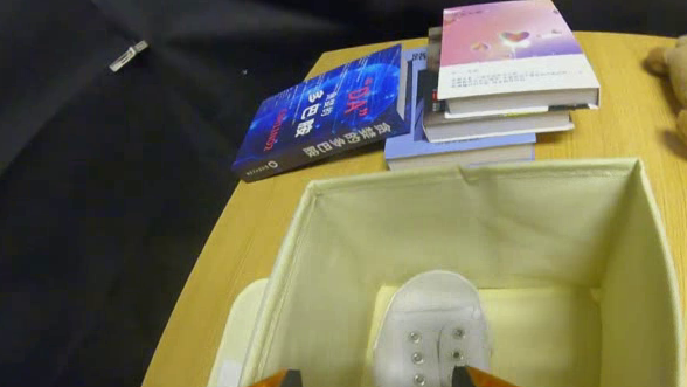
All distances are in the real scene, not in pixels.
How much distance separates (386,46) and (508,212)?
0.542 m

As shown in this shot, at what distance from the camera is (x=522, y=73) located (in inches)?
12.84

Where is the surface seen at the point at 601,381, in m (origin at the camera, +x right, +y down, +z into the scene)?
(0.186, 0.155, 0.200)

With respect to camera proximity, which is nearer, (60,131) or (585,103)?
(585,103)

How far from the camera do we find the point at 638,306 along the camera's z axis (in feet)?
0.492

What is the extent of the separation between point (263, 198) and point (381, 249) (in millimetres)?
280

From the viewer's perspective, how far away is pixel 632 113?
34.3cm

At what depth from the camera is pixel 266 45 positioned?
0.800 metres

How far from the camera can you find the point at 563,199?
0.187 metres

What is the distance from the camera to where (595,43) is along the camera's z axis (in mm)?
440

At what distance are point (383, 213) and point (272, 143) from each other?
31.5 cm

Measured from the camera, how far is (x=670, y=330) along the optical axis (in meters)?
0.104

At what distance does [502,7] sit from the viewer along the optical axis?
1.411ft

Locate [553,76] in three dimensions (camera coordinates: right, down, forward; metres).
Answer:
(0.193, -0.131, 0.307)

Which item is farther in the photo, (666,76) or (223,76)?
(223,76)

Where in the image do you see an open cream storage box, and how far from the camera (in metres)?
(646, 278), 0.141 metres

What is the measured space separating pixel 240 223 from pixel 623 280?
1.467 feet

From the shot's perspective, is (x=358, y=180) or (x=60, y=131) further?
(x=60, y=131)
